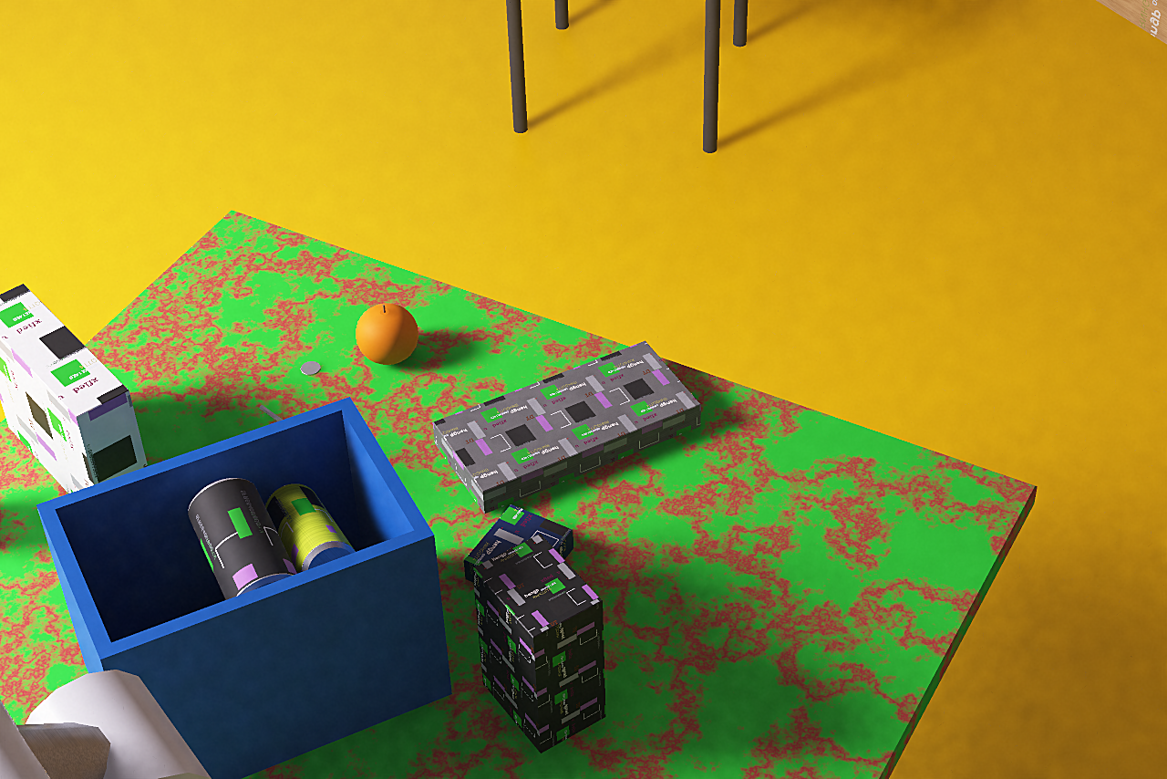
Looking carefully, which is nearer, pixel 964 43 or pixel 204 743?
pixel 204 743

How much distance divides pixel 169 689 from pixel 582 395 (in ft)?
2.01

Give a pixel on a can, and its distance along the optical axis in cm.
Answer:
[305, 527], 179.8 cm

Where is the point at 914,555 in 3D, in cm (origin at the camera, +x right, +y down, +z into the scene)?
(33.3, 16.7, 199.8)

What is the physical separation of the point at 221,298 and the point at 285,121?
173.4 cm

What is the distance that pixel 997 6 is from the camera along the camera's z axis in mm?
4236

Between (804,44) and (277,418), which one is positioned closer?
(277,418)

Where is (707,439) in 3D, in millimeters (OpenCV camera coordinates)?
(133, 53, 2129)

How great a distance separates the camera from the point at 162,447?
214.1 centimetres

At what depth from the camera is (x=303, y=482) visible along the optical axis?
1890 millimetres

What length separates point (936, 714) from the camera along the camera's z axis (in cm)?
286.5

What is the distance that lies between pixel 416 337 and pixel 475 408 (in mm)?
135

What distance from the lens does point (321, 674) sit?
70.09 inches

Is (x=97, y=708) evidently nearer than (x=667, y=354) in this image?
Yes

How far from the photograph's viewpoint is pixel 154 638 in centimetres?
165.6

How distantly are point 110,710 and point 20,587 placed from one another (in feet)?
2.13

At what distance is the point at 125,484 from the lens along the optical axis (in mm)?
1790

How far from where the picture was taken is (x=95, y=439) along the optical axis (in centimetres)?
195.8
